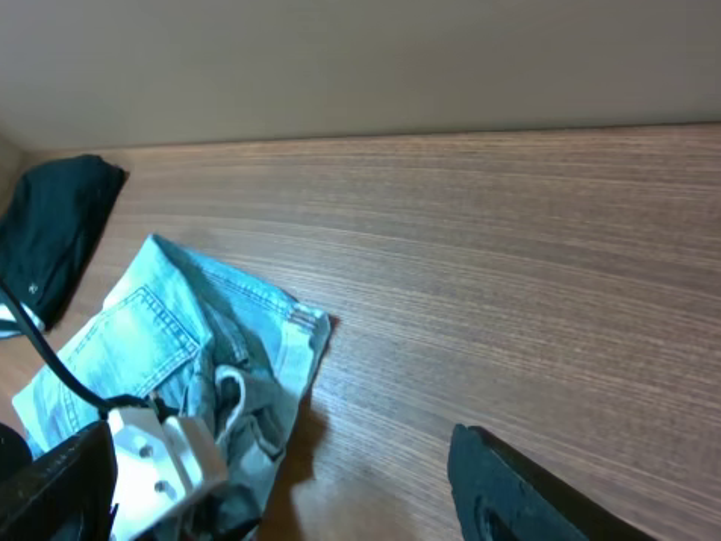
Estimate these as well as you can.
Determine the left-right offset of the denim from the fingertips.
a: 79 millimeters to the right
b: 79 millimeters to the left
b: 79 millimeters to the left
